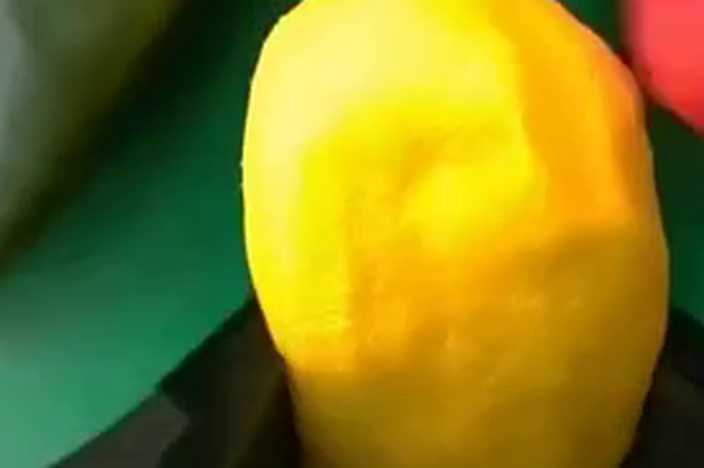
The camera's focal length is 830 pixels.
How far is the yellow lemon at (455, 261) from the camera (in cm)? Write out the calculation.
Physical size ≈ 4.0 cm
Edges: (254, 292), (662, 231)
Size in the image = √((662 − 254)² + (292 − 231)²) = 413 px
Distance from the camera = focal length × physical size / size in the image = 830 × 4.0 / 413 = 8.0 cm
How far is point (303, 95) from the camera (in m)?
0.078
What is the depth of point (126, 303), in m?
0.134
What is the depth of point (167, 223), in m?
0.130
